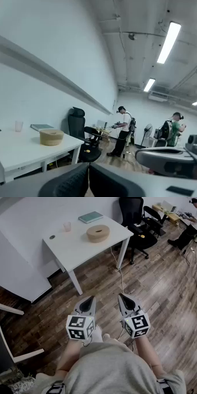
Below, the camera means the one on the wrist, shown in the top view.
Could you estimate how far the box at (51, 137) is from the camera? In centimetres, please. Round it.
Somewhere near 56 centimetres.
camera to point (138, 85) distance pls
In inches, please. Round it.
187 inches, roughly.
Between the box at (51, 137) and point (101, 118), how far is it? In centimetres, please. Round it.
It comes to 317 centimetres.
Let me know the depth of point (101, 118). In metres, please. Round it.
I'd estimate 3.64 metres.
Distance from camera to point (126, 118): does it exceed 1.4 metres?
Yes.
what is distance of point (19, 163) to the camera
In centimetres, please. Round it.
Somewhere near 24 centimetres.
